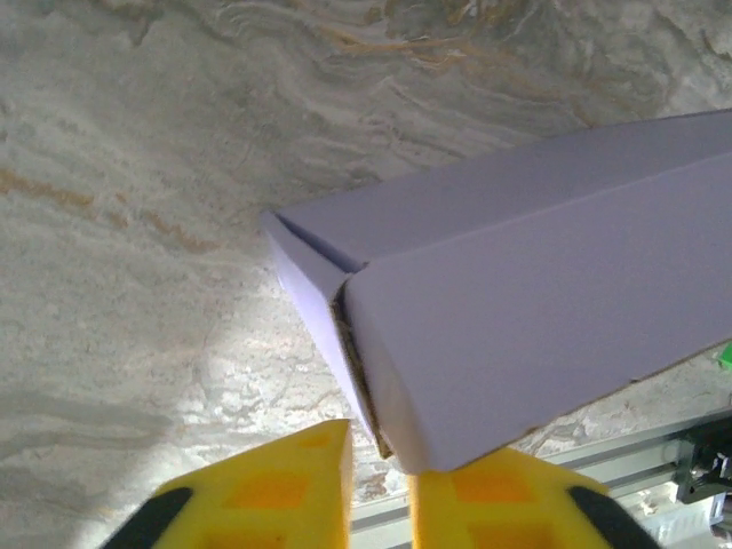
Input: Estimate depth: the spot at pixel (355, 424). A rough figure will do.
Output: The spot at pixel (355, 424) sits 10 in from the camera.
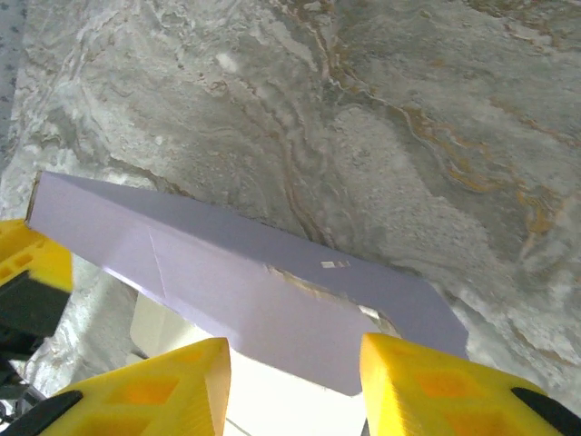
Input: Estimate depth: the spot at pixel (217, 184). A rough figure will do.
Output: The spot at pixel (217, 184) sits 14 in from the camera.
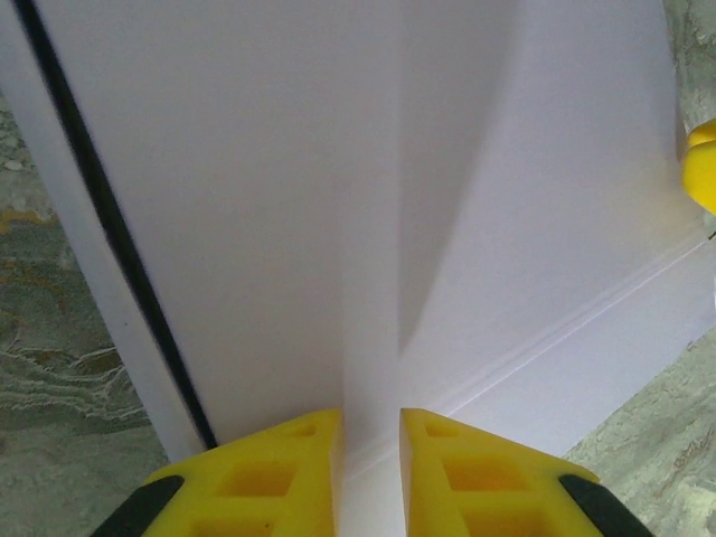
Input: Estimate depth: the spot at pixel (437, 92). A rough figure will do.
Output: The spot at pixel (437, 92) sits 6 in from the camera.
